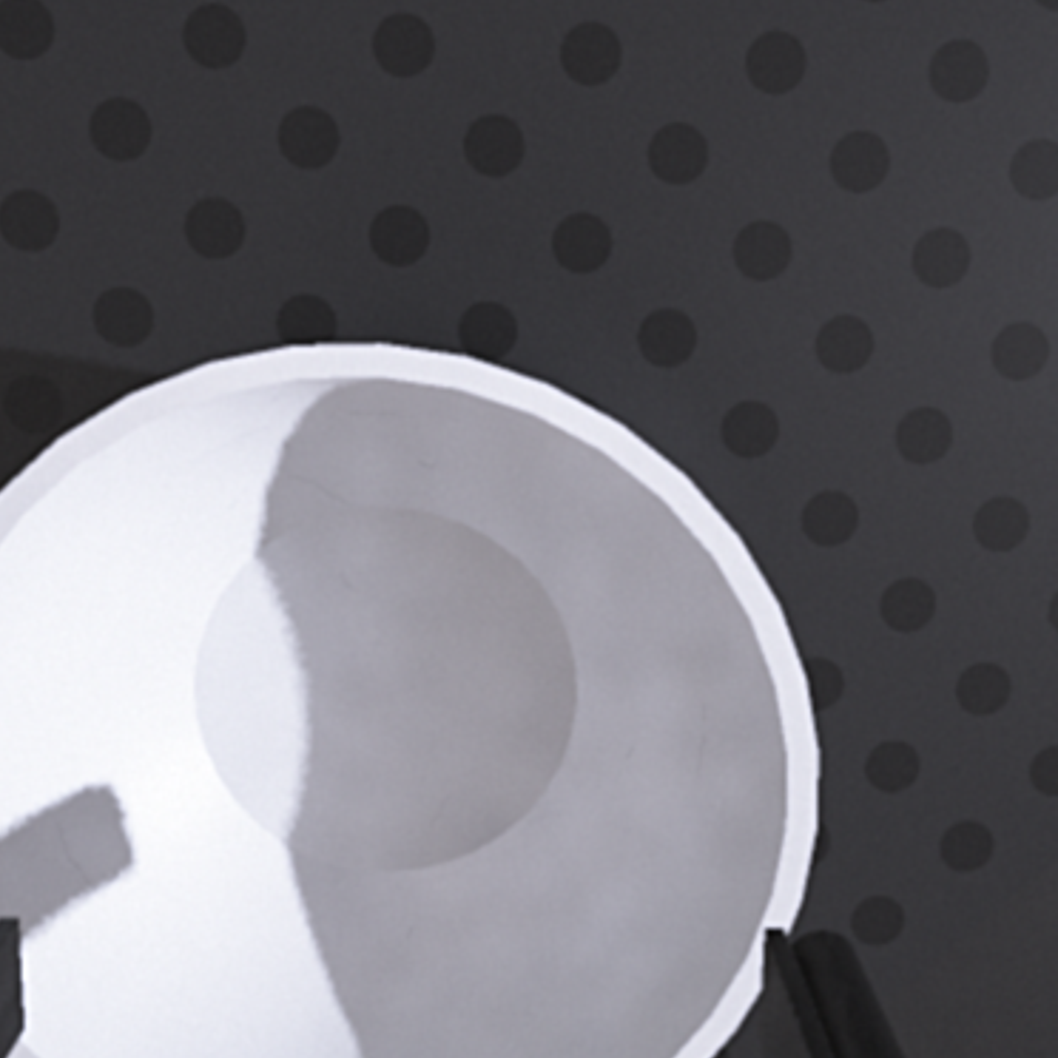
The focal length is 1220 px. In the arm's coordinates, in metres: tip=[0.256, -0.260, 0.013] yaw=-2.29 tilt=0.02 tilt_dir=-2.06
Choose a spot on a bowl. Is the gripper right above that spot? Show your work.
Bowl: pixel (359, 757)
Where the gripper would land: (424, 747)
Gap right in the picture ~ -0.009 m
Gap up in the picture ~ -0.001 m
Picture right, in the arm's axes = (cos(yaw), sin(yaw)) = (cos(-2.29), sin(-2.29)) = (-0.659, -0.752)
Picture up, in the arm's axes = (-sin(yaw), cos(yaw)) = (0.752, -0.659)
Move = gap right * picture right + gap up * picture up = -0.009 * (-0.659, -0.752) + (-0.001) * (0.752, -0.659) = (0.005, 0.007) m
Target = tip + move = (0.256, -0.260) + (0.005, 0.007) = (0.261, -0.253) m
Distance to move = sqrt(0.005**2 + 0.007**2) = 0.009 m
Lined up (within 0.02 m)? 0.009 < 0.02, so yes
